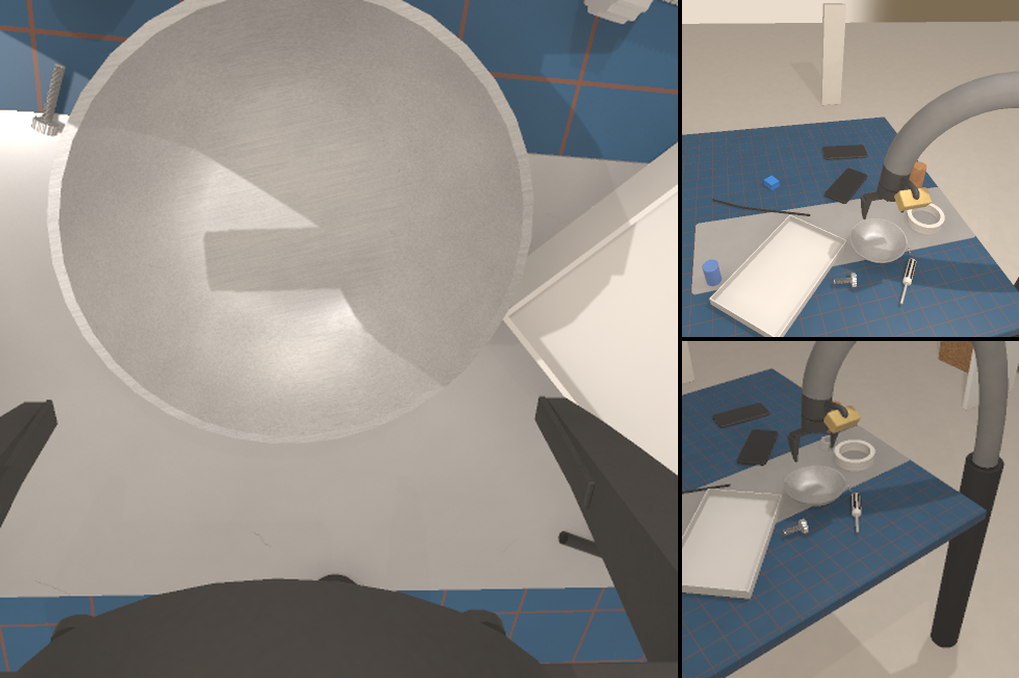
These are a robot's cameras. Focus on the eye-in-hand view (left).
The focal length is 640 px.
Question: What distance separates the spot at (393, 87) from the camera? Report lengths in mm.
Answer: ~184 mm

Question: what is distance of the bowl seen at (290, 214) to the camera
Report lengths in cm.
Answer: ~20.6 cm

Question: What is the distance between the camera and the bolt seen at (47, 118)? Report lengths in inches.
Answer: ~7.2 in

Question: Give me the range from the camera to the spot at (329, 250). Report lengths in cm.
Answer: ~21.4 cm

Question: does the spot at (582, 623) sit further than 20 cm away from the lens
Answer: Yes

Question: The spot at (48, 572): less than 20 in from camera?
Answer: Yes

